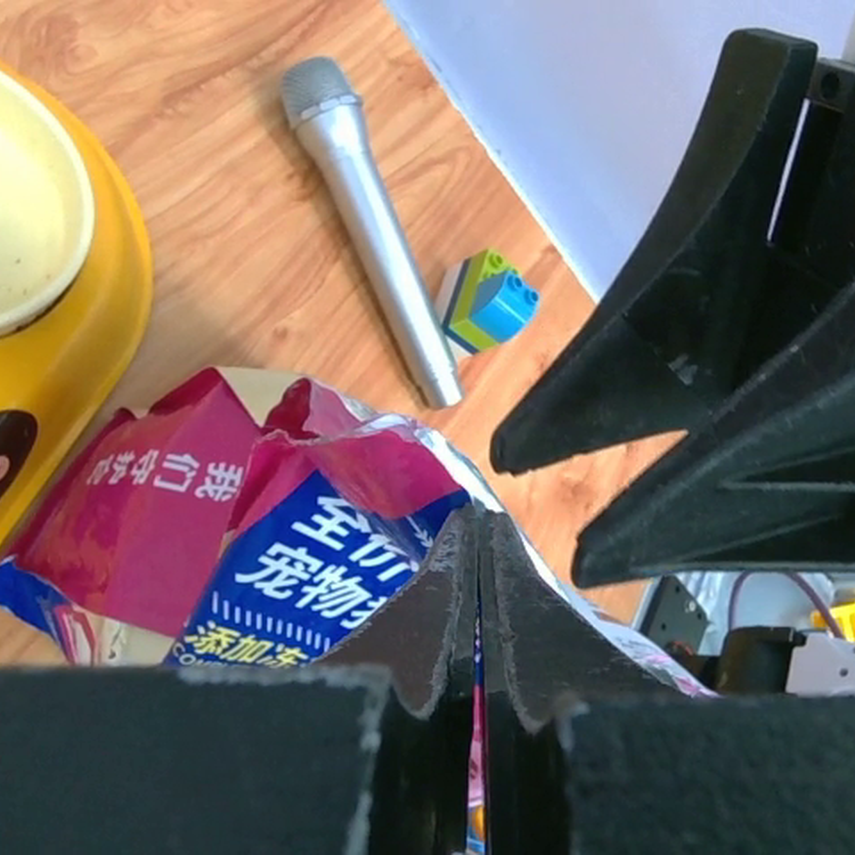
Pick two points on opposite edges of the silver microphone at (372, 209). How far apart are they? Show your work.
Real size ~ 23.0 cm
Opposite edges: (302, 63), (462, 395)
Apparent size = sqrt((462 - 302)**2 + (395 - 63)**2) = 369 px
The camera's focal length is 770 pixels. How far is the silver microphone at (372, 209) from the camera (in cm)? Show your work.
Depth = focal length * real size / apparent size = 770 * 23.0 / 369 = 48.0 cm
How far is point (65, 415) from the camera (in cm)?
35.7
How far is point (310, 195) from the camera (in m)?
0.499
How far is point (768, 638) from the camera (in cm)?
54.5
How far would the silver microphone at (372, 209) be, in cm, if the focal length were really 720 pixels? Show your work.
Depth = focal length * real size / apparent size = 720 * 23.0 / 369 = 44.9 cm
